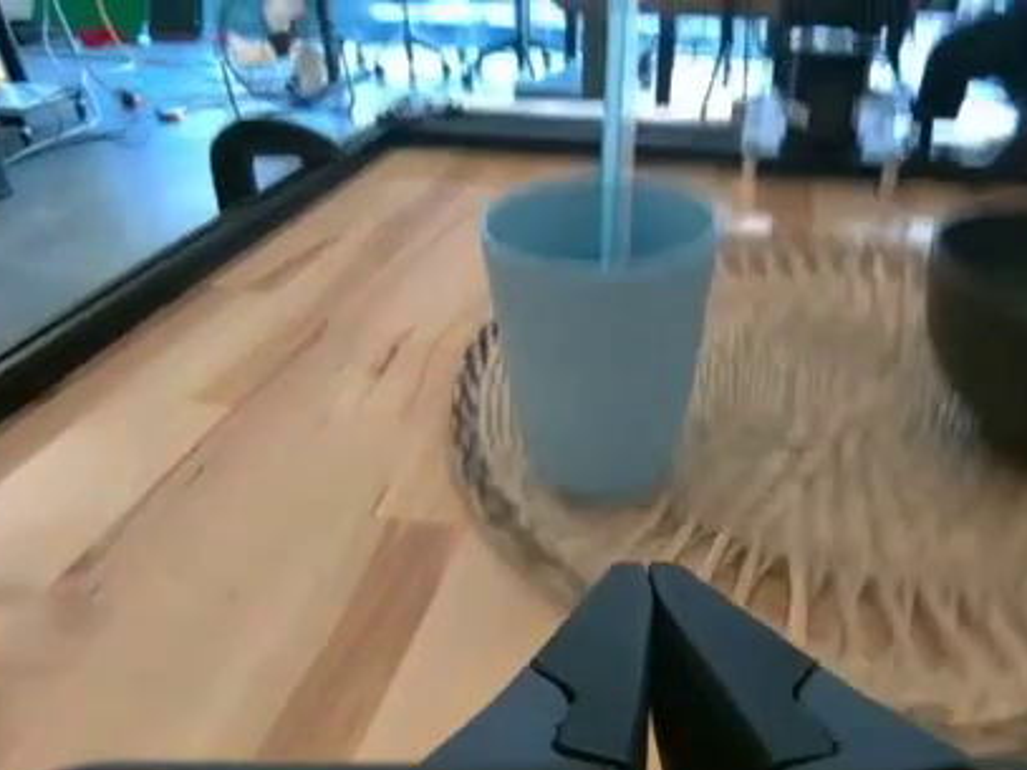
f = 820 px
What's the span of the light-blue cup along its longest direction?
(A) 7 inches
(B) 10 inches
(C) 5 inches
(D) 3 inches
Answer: C
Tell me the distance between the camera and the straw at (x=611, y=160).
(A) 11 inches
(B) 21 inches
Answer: A
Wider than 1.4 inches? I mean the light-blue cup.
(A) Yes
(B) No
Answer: A
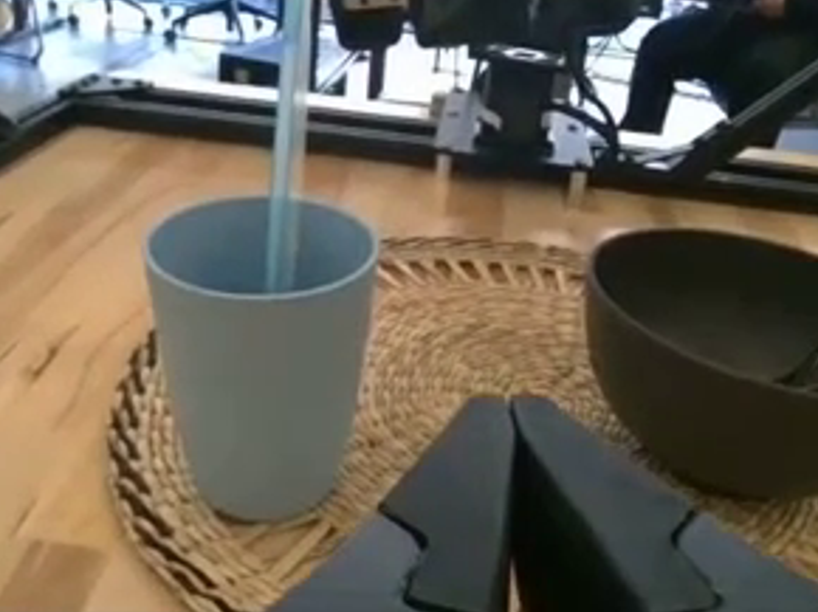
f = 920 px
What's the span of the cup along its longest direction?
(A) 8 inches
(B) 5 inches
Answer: B
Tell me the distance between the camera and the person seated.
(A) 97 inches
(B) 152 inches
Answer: A
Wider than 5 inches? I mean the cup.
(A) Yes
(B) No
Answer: B
